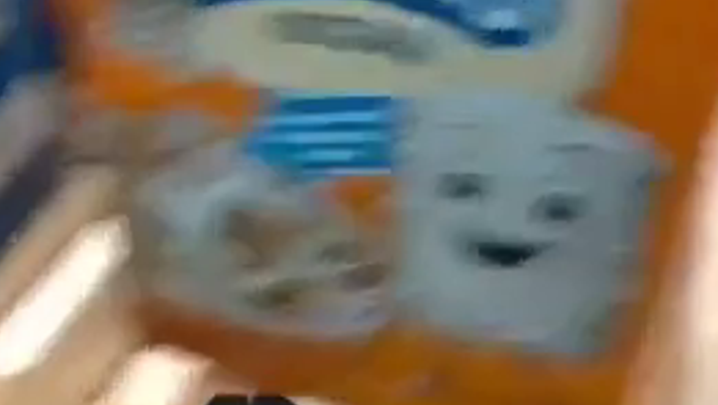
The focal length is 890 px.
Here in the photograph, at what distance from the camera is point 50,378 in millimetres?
134

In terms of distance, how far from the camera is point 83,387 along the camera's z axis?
0.133 metres

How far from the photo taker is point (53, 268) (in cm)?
15.5

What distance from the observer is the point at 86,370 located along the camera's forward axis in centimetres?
13.5

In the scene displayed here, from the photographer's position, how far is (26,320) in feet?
0.475

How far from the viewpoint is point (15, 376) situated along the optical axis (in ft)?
0.442

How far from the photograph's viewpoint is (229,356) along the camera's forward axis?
5.02 inches
